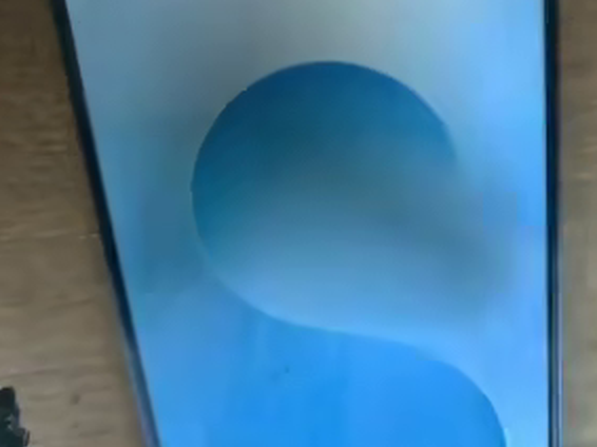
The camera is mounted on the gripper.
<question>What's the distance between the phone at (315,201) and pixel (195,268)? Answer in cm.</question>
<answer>approximately 2.5 cm</answer>
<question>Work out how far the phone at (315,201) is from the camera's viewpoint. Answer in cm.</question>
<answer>approximately 11.6 cm</answer>
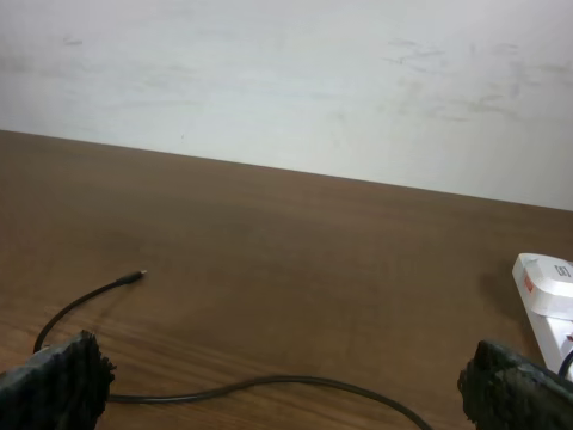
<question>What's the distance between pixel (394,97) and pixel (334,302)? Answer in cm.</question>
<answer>approximately 32.9 cm</answer>
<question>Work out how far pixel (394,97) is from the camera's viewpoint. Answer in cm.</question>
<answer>approximately 55.0 cm</answer>
